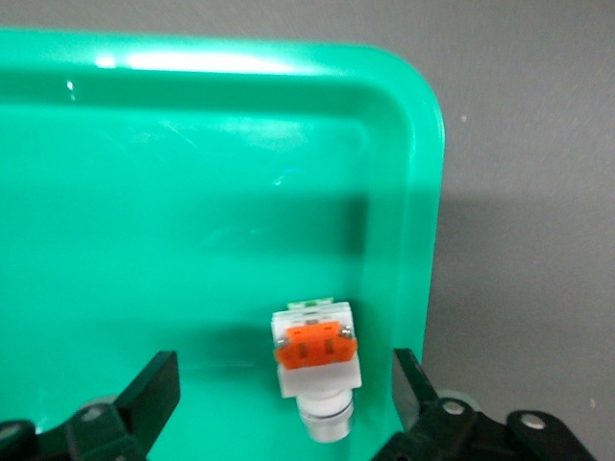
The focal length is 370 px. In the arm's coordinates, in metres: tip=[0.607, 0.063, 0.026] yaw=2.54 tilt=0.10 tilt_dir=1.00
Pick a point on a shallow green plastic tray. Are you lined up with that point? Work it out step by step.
Shallow green plastic tray: at (195, 184)
Where the gripper would land: (287, 370)
Offset right in the picture: about -0.044 m
Offset up in the picture: about 0.083 m
Picture right, in the arm's axes = (cos(yaw), sin(yaw)) = (cos(2.54), sin(2.54)) = (-0.824, 0.566)
Picture up, in the arm's axes = (-sin(yaw), cos(yaw)) = (-0.566, -0.824)
Move = offset right * picture right + offset up * picture up = -0.044 * (-0.824, 0.566) + 0.083 * (-0.566, -0.824) = (-0.011, -0.093) m
Target = tip + move = (0.607, 0.063) + (-0.011, -0.093) = (0.596, -0.030) m
Length of the move = sqrt((-0.011)^2 + (-0.093)^2) = 0.094 m
Lined up (within 0.02 m)? 0.094 >= 0.02, so no
